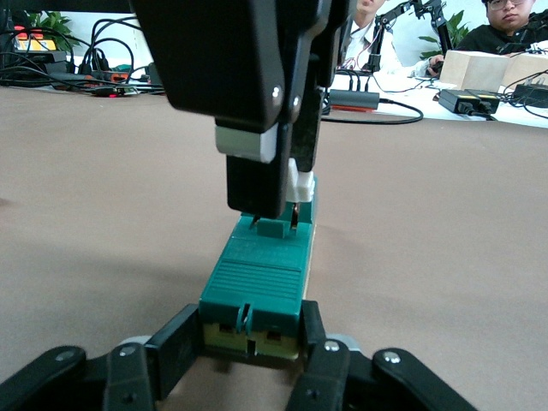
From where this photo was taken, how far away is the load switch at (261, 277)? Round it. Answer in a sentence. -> The load switch at (261, 277) appears at a camera distance of 15 cm.
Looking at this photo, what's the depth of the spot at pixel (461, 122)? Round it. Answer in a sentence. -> In this image, the depth of the spot at pixel (461, 122) is roughly 55 cm.
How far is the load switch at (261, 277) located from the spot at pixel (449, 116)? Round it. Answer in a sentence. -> A straight line from the load switch at (261, 277) to the spot at pixel (449, 116) would be 62 cm long.
